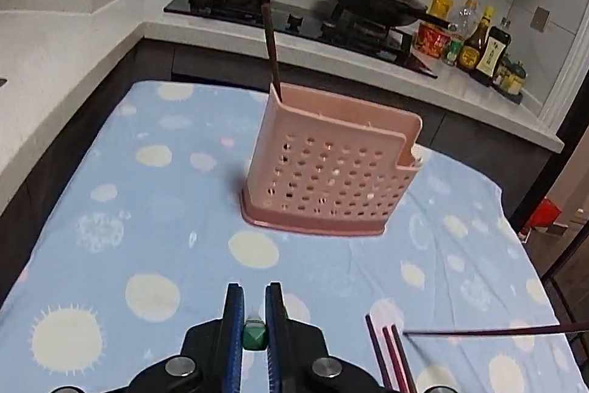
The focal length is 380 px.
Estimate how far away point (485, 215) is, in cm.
56.1
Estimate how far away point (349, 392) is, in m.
0.064
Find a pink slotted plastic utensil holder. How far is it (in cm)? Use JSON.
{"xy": [332, 167], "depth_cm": 37.3}
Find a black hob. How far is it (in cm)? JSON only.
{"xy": [217, 2], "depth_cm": 93.5}
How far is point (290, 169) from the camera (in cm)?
37.3
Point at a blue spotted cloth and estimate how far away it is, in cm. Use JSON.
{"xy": [142, 244], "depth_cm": 35.6}
